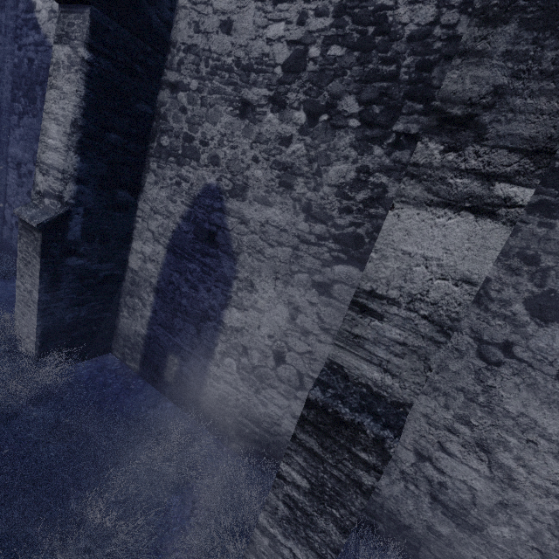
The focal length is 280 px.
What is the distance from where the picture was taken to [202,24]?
3.48 meters

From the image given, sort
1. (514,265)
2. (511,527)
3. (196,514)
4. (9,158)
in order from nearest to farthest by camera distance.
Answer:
(514,265)
(511,527)
(196,514)
(9,158)

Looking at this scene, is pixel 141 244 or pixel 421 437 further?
pixel 141 244

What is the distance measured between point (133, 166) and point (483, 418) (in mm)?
5138

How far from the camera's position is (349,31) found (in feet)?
8.94

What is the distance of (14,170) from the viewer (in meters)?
5.94

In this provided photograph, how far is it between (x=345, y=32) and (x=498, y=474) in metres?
4.39

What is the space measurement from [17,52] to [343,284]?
25.3 ft

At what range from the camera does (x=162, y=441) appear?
3.39 meters

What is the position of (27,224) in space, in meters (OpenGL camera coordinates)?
(-3.22, 0.71, -3.57)

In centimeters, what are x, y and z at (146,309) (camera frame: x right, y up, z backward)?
(-213, -48, -446)

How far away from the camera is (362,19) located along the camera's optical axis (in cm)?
266

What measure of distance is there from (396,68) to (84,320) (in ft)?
16.9

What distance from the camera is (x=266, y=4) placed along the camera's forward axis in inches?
121

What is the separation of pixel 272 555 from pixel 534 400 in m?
2.51

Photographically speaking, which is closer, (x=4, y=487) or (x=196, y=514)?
(x=4, y=487)

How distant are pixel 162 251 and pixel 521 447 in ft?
15.1

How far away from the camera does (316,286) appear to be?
10.3 ft

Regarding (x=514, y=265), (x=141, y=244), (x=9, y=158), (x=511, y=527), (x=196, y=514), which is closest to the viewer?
(x=514, y=265)

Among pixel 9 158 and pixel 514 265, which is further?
pixel 9 158

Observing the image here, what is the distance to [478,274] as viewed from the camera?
1.55 metres

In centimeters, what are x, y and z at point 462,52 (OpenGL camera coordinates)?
(97, 121, -149)

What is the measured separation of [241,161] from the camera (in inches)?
134
